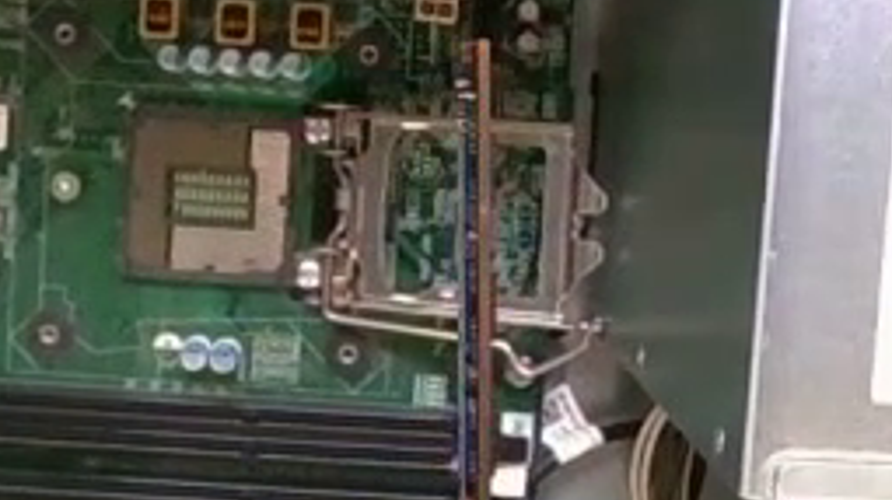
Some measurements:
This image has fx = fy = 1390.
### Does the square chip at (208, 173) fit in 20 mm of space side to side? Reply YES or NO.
NO

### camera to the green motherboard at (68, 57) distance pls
The camera is 0.341 m from the green motherboard at (68, 57).

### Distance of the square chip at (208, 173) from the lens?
It's about 0.343 m away.

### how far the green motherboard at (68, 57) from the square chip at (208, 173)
Somewhere around 0.045 m.

